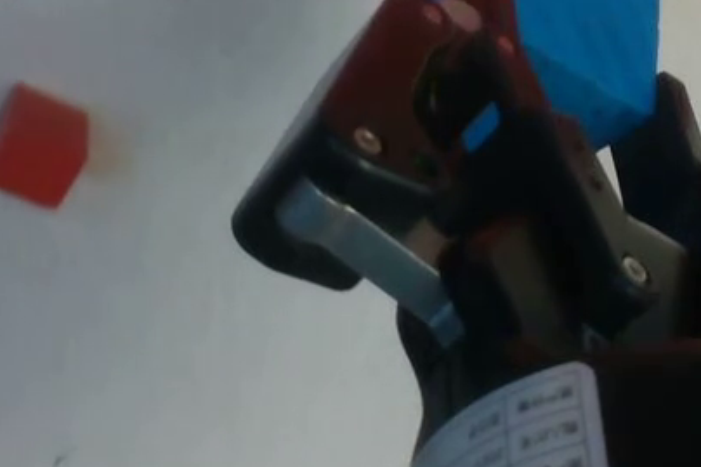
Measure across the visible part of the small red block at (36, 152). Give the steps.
Actual span: about 3.8 cm
Edge pixels: (19, 195), (57, 100)
Span in the image = sqrt((57 - 19)^2 + (195 - 100)^2) = 102 px
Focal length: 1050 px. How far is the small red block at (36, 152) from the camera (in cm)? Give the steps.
Depth = focal length * actual span / span in the image = 1050 * 3.8 / 102 = 39.1 cm
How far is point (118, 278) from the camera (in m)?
0.46
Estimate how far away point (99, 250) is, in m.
0.45
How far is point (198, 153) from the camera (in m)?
0.43
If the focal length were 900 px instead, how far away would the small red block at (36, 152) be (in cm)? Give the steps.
Depth = focal length * actual span / span in the image = 900 * 3.8 / 102 = 33.5 cm
